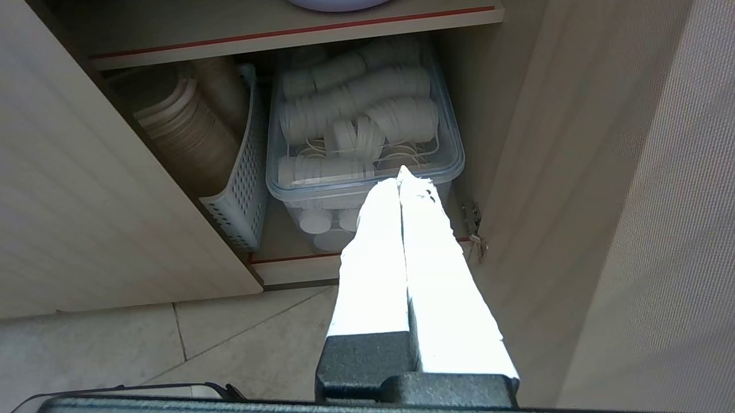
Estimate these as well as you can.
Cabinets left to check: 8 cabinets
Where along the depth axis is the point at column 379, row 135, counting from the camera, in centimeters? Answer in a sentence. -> It's roughly 63.0 centimetres from the lens.
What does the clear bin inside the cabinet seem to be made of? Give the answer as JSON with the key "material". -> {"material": "plastic"}
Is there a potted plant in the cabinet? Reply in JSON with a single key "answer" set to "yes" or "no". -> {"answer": "no"}
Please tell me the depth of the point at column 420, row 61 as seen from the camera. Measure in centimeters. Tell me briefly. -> Roughly 73.0 centimetres.
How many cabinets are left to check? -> There are 8 cabinets left to check.
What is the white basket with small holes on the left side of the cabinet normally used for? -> It is normally used for storing and organizing household items.
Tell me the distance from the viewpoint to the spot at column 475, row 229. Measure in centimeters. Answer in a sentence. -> The camera is 63.1 centimetres from the spot at column 475, row 229.
